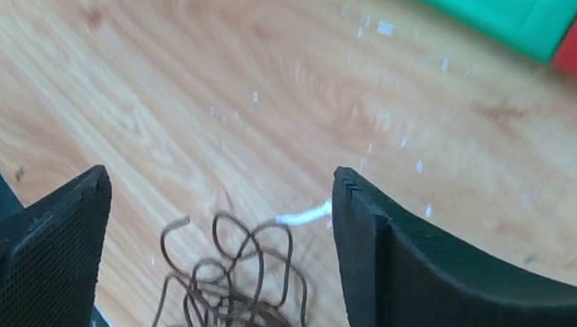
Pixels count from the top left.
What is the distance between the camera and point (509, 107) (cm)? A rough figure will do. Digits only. 26
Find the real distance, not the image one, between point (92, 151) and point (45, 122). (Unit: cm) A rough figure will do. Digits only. 5
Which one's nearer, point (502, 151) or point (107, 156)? point (502, 151)
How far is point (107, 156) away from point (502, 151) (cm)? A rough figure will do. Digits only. 21
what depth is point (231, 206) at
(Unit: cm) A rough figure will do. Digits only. 28
